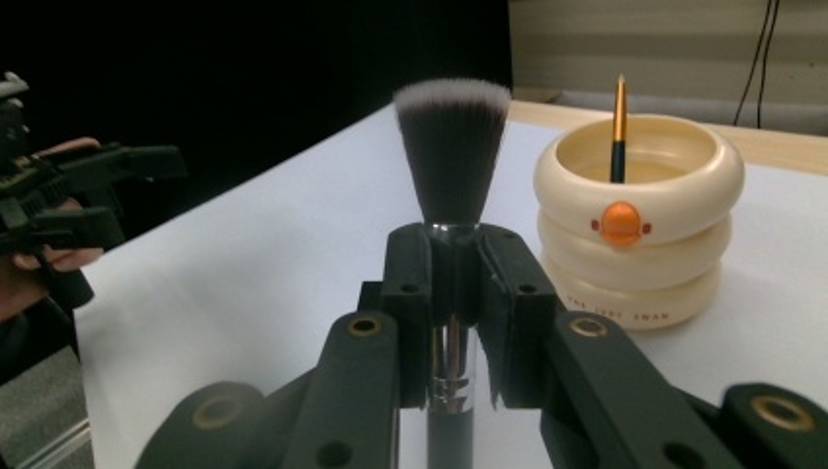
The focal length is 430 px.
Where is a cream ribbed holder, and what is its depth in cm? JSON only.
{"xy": [633, 235], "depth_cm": 20.0}
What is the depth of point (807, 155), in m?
0.37
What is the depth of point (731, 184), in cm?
19.8
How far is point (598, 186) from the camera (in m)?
0.21
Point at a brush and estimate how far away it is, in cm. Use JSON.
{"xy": [452, 110], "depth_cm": 7.7}
